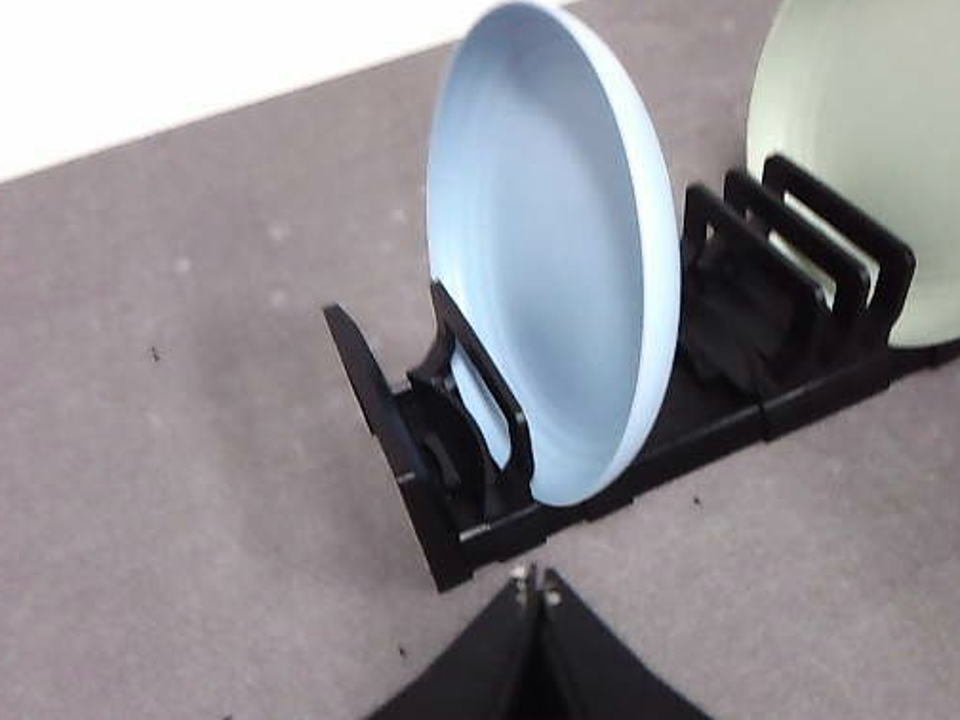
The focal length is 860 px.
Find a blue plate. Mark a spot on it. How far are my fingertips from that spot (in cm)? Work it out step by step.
Where the fingertips would meet: at (543, 631), depth ~ 12.3 cm
Blue plate: at (560, 328), depth ~ 38.3 cm
Forward = object depth - fingertip depth = 38.3 - 12.3 = 26.0 cm
Right of the fingertips ~ 1.0 cm
Down from the fingertips ~ -7.2 cm
Straight-line distance = sqrt(forward**2 + right**2 + down**2) = sqrt(26.0**2 + 1.0**2 + (-7.2)**2) = 27.0 cm
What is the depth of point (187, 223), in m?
0.590
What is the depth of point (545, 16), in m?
0.305
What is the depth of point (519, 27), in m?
0.332
